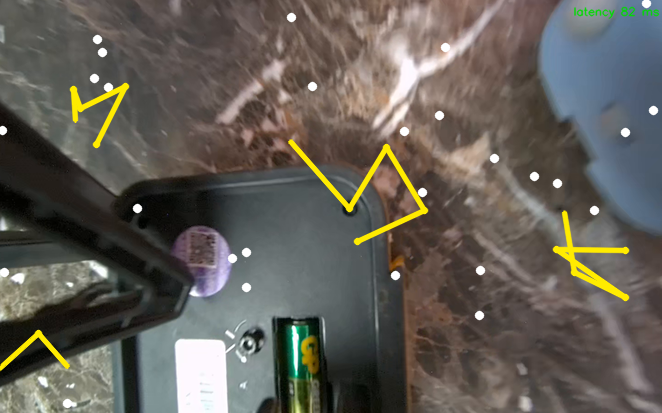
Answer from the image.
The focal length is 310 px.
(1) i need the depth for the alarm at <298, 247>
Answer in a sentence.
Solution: I'd estimate 10.0 cm.
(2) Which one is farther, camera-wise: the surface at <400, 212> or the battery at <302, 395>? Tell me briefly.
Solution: The surface at <400, 212>, I'd say.
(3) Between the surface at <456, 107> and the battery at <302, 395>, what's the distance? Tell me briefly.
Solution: Approximately 11.8 cm.
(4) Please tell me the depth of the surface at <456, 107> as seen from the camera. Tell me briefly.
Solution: Close to 13.3 cm.
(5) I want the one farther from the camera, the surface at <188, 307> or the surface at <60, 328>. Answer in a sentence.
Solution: The surface at <188, 307> sits farther back.
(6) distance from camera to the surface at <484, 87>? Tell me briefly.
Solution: 13.2 cm, roughly.
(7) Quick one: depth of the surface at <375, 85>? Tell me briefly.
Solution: 13.7 cm, roughly.
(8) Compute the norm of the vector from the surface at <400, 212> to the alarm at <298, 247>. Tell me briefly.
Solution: Straight line: 5.3 cm.
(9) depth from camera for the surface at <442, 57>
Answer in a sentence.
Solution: I'd say 13.5 cm.
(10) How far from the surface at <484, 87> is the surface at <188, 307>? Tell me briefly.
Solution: Somewhere around 13.8 cm.
